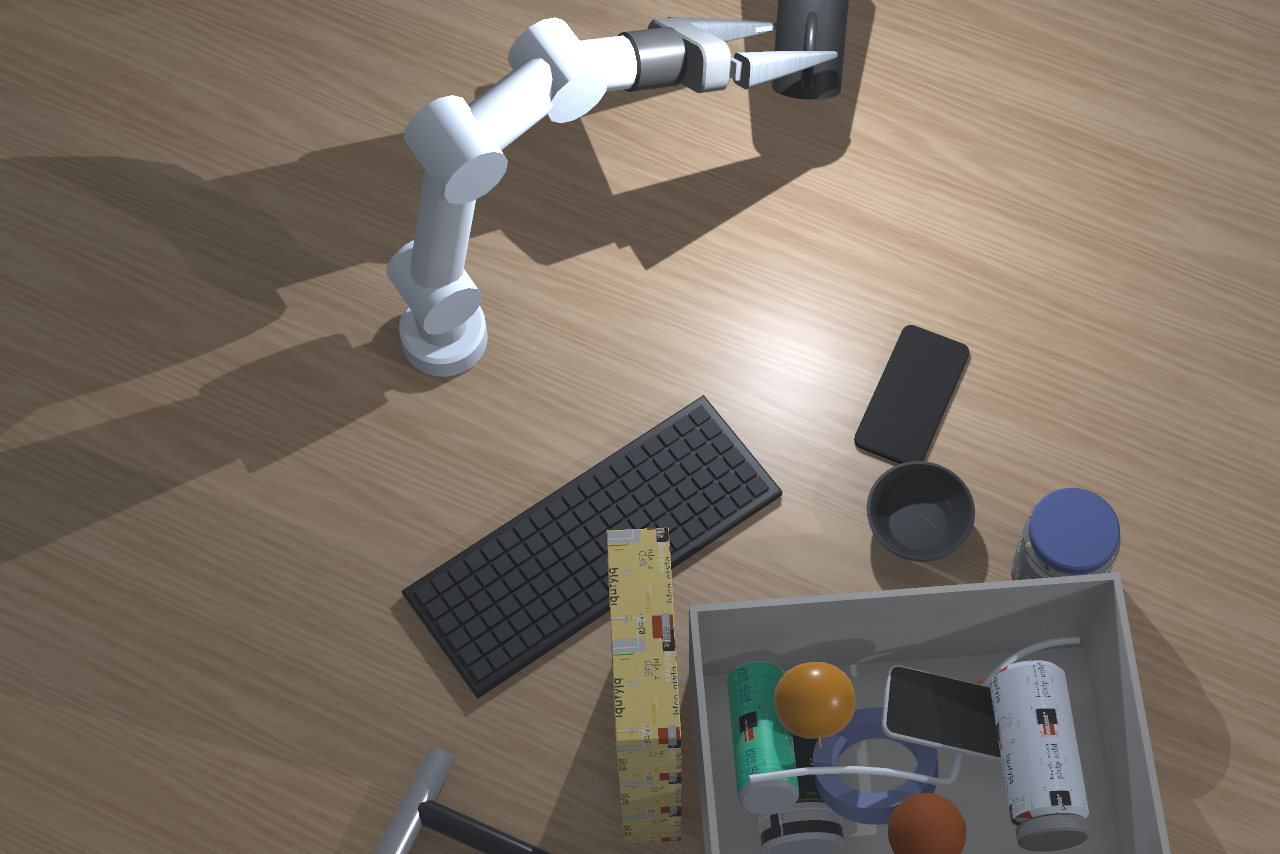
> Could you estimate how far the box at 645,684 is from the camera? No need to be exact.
Maybe 1.8 m.
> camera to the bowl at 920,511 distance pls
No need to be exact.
The camera is 2.2 m from the bowl at 920,511.
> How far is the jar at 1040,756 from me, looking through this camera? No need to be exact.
1.9 m or so.
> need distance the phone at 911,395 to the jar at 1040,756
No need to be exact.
Straight line: 0.5 m.
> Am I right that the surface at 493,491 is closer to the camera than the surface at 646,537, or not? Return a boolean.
False
